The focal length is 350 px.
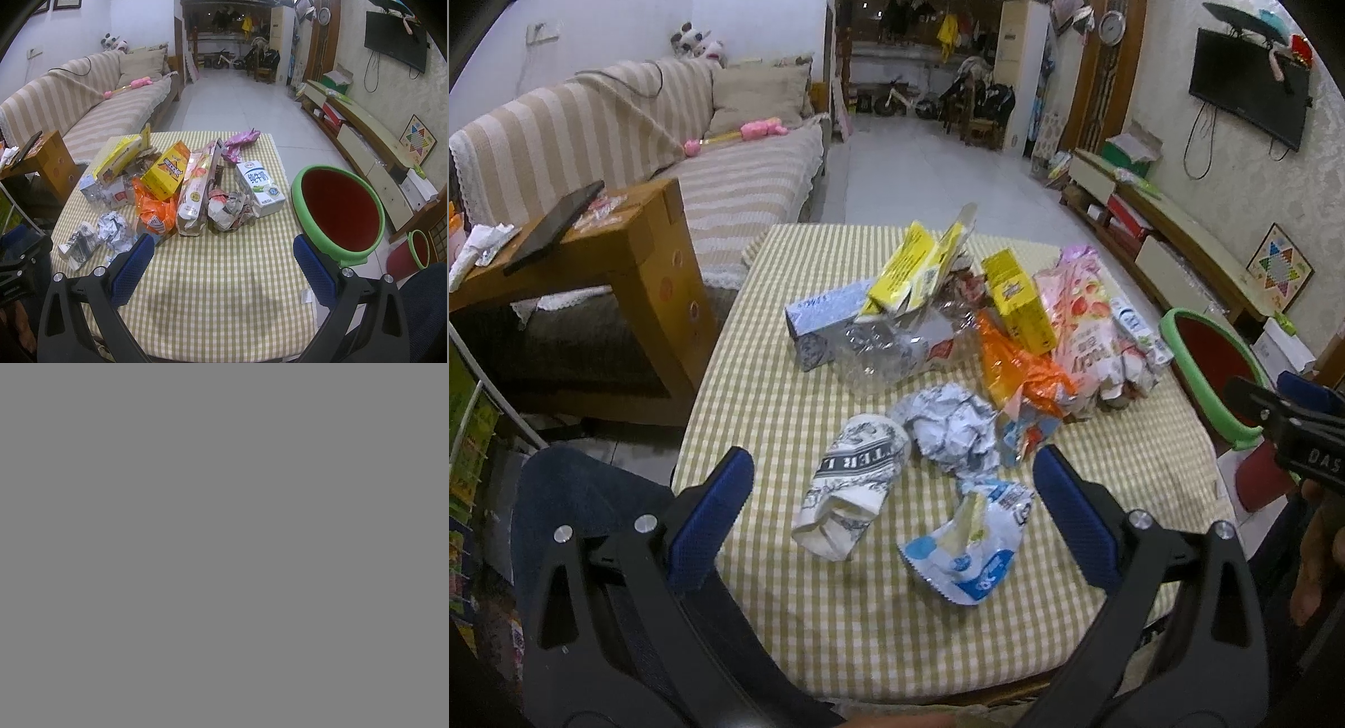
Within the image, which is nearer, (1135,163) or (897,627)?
(897,627)

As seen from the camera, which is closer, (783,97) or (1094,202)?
(783,97)

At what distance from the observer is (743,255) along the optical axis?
0.504m

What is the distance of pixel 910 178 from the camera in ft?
6.300

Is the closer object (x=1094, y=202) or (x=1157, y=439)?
(x=1157, y=439)

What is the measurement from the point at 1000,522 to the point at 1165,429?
24.9cm

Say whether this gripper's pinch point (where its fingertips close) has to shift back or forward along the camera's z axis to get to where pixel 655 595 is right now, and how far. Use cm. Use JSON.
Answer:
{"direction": "back", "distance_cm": 9.1}

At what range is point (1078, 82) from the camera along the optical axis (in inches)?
71.46

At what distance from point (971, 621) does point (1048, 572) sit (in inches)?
2.65

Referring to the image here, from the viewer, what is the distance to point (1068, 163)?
1.974m

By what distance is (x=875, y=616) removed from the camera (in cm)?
17.1

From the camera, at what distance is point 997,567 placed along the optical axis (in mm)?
173

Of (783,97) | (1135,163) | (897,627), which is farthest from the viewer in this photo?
(1135,163)

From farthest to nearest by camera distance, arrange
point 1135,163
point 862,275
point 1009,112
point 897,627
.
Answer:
point 1009,112 → point 1135,163 → point 862,275 → point 897,627

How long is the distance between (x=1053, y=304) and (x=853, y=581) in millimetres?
314

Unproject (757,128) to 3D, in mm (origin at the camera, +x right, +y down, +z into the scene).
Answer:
(-565, -930, 1125)

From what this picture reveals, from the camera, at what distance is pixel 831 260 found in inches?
16.74

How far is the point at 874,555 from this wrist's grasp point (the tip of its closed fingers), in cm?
12.3

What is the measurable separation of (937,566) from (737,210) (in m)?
0.732

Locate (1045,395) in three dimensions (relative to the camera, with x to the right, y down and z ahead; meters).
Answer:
(0.114, 0.032, 0.241)

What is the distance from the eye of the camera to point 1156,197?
4.119ft

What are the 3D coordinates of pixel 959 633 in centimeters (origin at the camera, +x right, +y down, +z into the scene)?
(4.2, 18.1, 16.4)

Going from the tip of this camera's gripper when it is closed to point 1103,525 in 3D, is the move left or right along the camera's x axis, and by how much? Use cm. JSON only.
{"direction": "right", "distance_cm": 5.1}

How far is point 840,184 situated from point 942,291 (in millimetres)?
1728

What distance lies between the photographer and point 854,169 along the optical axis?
198.0 cm

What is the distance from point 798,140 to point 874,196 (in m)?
0.626

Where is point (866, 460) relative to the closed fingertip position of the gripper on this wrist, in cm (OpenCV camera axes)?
(-1.6, 3.0, 6.8)
